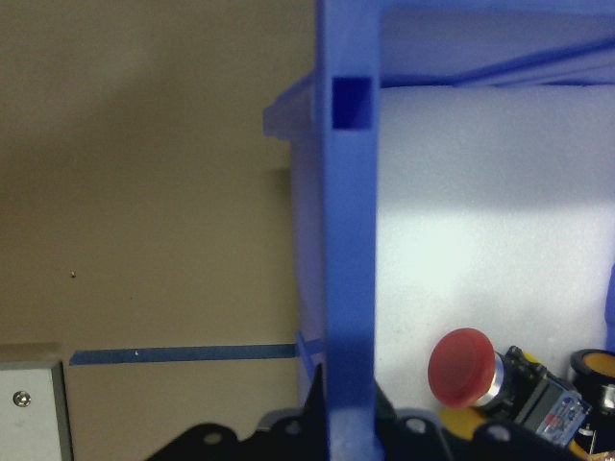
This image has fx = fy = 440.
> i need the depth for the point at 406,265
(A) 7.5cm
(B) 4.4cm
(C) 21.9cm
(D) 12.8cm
C
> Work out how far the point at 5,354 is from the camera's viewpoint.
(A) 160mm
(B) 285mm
B
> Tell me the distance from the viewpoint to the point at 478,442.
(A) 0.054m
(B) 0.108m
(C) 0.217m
B
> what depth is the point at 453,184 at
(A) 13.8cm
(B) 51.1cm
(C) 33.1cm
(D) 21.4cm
D
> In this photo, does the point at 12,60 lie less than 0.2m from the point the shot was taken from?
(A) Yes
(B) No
B
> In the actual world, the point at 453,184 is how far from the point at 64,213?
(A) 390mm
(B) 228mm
B
